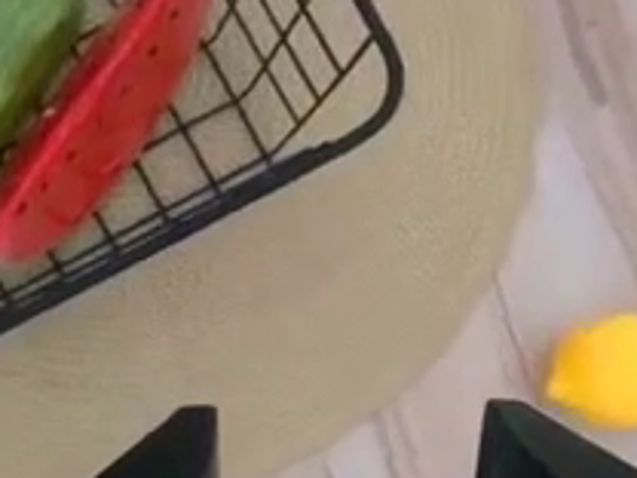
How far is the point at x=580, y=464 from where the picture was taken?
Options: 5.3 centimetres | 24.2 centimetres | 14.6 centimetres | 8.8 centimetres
8.8 centimetres
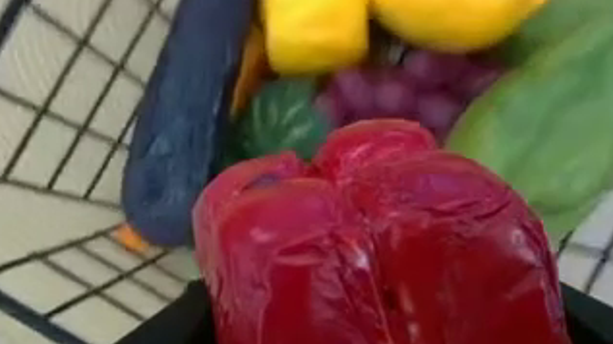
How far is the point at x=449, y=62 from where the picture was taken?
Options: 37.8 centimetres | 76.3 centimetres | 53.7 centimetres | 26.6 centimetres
26.6 centimetres
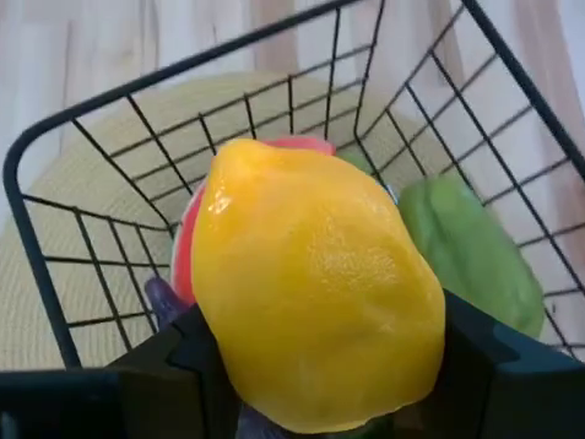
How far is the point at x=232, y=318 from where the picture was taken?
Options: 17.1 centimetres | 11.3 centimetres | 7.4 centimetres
7.4 centimetres
